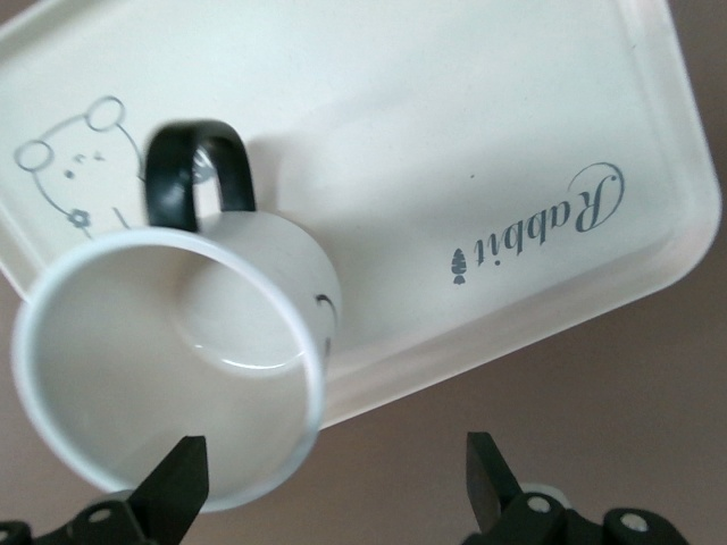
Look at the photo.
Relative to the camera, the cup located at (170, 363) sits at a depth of 0.19 m.
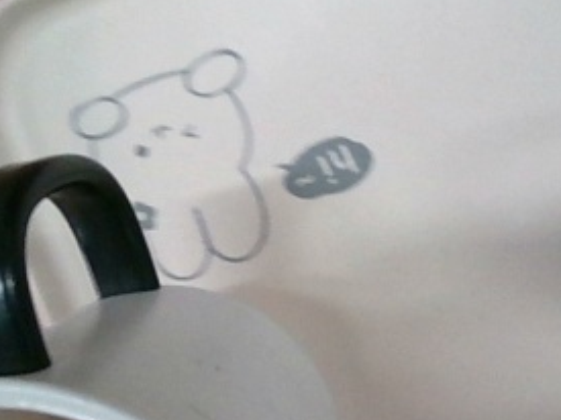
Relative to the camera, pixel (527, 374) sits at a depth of 0.23 m.
